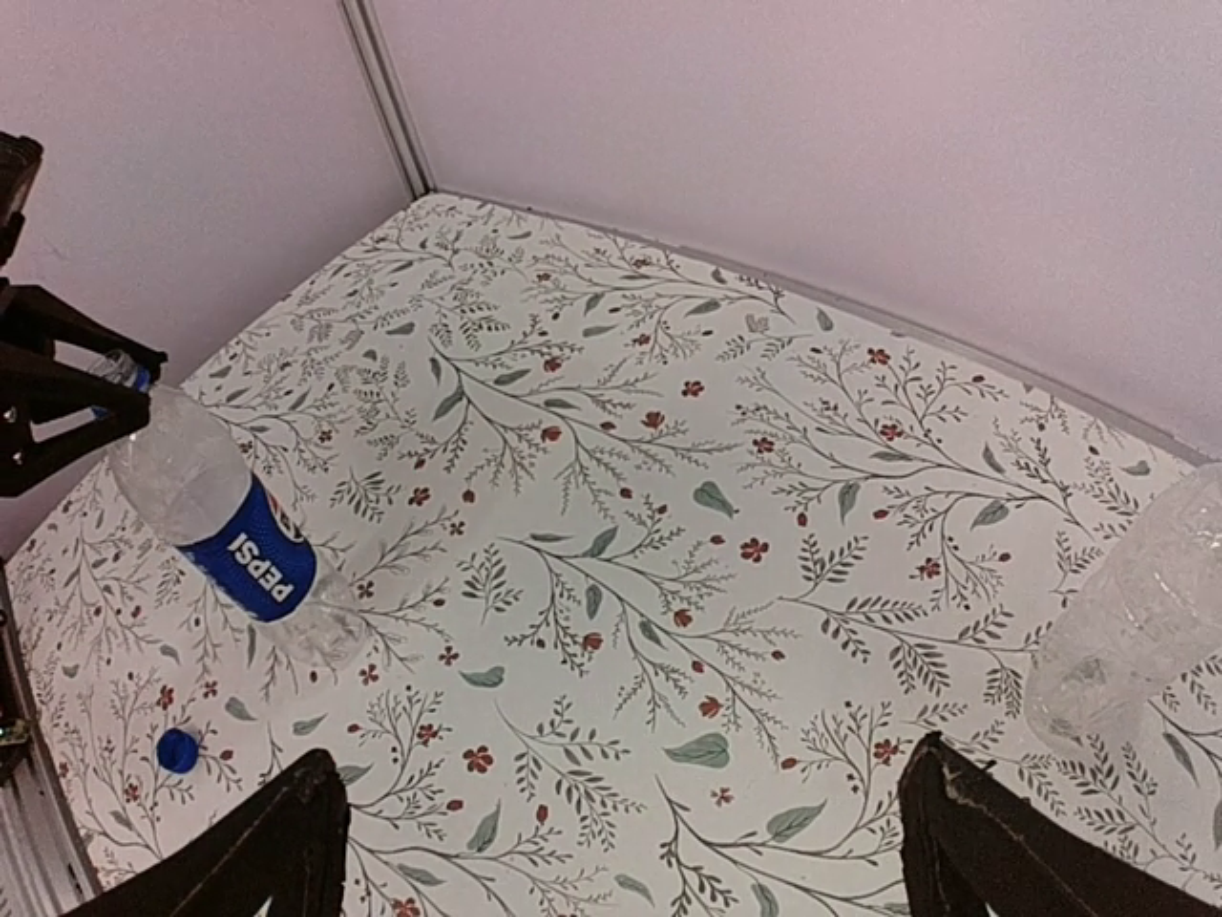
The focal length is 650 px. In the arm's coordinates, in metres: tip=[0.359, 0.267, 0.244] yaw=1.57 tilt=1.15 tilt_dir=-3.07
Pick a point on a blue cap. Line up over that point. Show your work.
Blue cap: at (176, 746)
Spot straight below the gripper: (703, 872)
Offset right in the picture ~ -0.343 m
Offset up in the picture ~ 0.055 m
Picture right, in the arm's axes = (cos(yaw), sin(yaw)) = (cos(1.57), sin(1.57)) = (0.001, 1.000)
Picture up, in the arm's axes = (-sin(yaw), cos(yaw)) = (-1.000, 0.001)
Move = offset right * picture right + offset up * picture up = -0.343 * (0.001, 1.000) + 0.055 * (-1.000, 0.001) = (-0.055, -0.343) m
Target = tip + move = (0.359, 0.267) + (-0.055, -0.343) = (0.304, -0.076) m
Distance to move = sqrt((-0.055)**2 + (-0.343)**2) = 0.347 m
Lined up before moving (within 0.02 m)? 0.347 >= 0.02, so no
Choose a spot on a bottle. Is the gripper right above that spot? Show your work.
Bottle: at (180, 469)
Spot straight below the gripper: (703, 872)
Offset right in the picture ~ -0.211 m
Offset up in the picture ~ 0.141 m
Picture right, in the arm's axes = (cos(yaw), sin(yaw)) = (cos(1.57), sin(1.57)) = (0.001, 1.000)
Picture up, in the arm's axes = (-sin(yaw), cos(yaw)) = (-1.000, 0.001)
Move = offset right * picture right + offset up * picture up = -0.211 * (0.001, 1.000) + 0.141 * (-1.000, 0.001) = (-0.141, -0.211) m
Target = tip + move = (0.359, 0.267) + (-0.141, -0.211) = (0.218, 0.056) m
Distance to move = sqrt((-0.141)**2 + (-0.211)**2) = 0.254 m
Lined up (within 0.02 m)? 0.254 >= 0.02, so no
